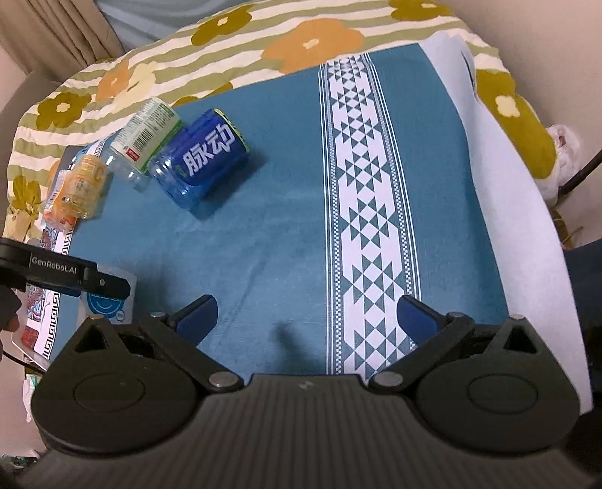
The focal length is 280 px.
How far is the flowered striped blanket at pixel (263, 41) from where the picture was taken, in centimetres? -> Around 70.3 centimetres.
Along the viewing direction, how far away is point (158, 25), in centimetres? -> Approximately 110.6 centimetres.
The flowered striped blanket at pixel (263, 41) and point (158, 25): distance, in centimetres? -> My estimate is 100.3 centimetres.
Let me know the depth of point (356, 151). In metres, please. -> Point (356, 151) sits about 0.250 metres away.
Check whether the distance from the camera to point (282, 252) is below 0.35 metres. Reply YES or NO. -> YES
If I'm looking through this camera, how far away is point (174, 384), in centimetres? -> 5.1 centimetres from the camera.
